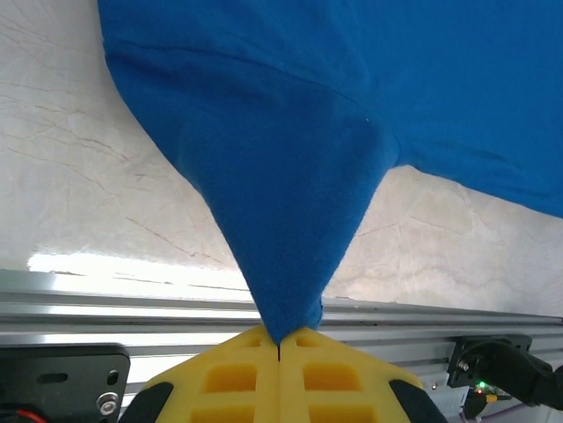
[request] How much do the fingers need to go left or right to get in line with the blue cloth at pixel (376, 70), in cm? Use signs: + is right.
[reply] 8.0
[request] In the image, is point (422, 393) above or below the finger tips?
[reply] below
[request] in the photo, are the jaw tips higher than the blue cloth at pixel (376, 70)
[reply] no
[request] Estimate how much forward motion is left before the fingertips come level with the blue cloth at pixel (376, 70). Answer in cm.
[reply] 22.9
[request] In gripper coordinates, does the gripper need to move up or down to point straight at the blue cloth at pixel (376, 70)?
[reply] up
